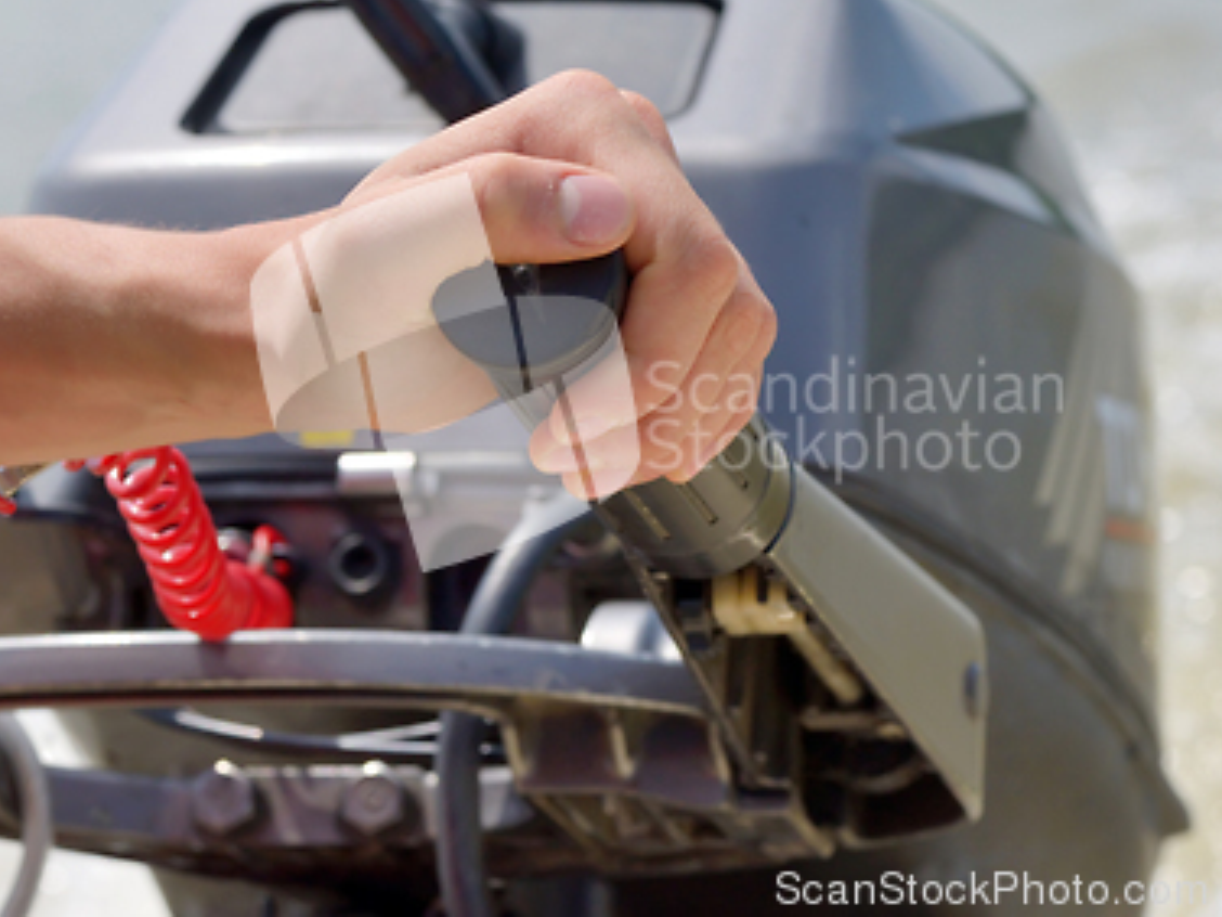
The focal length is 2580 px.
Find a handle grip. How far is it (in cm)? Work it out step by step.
Position in the image: (563, 352)
Edges: (476, 268), (758, 554)
Size in the image = sqrt((758 - 476)^2 + (554 - 268)^2) = 402 px
Real size ≈ 9.5 cm
Distance from the camera = focal length * real size / size in the image = 2580 * 9.5 / 402 = 61.0 cm
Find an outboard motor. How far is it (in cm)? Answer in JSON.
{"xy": [641, 616], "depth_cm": 87.0}
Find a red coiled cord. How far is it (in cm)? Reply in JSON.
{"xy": [134, 489], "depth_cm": 78.0}
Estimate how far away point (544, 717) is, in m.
0.831
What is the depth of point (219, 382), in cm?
62.0
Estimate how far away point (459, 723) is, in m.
0.813
